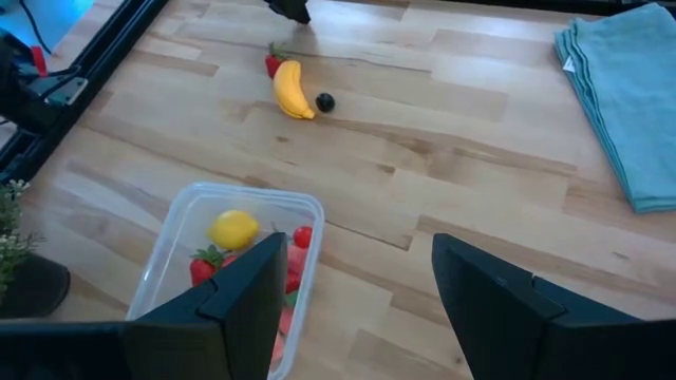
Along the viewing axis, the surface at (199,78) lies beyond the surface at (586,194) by 0.196 m.
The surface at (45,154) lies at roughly 0.537 m from the camera.
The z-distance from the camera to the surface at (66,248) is 0.457 m.
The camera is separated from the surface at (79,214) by 0.476 m.
